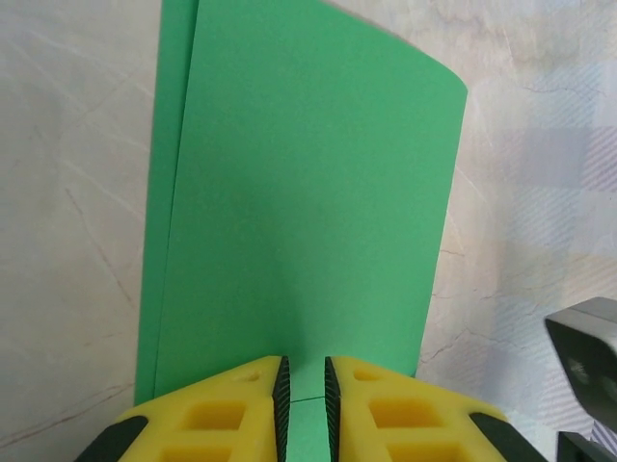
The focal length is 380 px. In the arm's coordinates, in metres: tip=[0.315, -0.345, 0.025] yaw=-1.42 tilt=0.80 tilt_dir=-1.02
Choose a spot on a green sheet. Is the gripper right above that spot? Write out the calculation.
Green sheet: pixel (322, 125)
Going straight down, the gripper lands at: (291, 366)
Offset right in the picture: about 0.009 m
Offset up in the picture: about 0.061 m
Picture right, in the arm's axes = (cos(yaw), sin(yaw)) = (cos(-1.42), sin(-1.42)) = (0.150, -0.989)
Picture up, in the arm's axes = (-sin(yaw), cos(yaw)) = (0.989, 0.150)
Move = offset right * picture right + offset up * picture up = 0.009 * (0.150, -0.989) + 0.061 * (0.989, 0.150) = (0.062, 0.000) m
New position = tip + move = (0.315, -0.345) + (0.062, 0.000) = (0.377, -0.345) m
Length of the move = sqrt(0.062^2 + 0.000^2) = 0.062 m
Lined up (within 0.02 m)? 0.062 >= 0.02, so no
